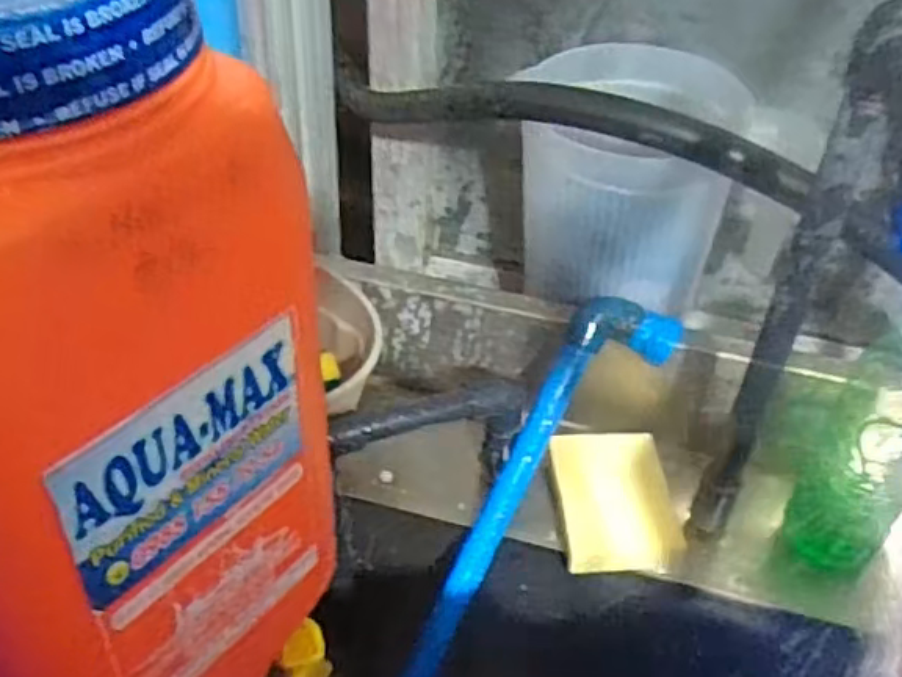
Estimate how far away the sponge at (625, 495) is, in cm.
61.1
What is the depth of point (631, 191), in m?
0.558
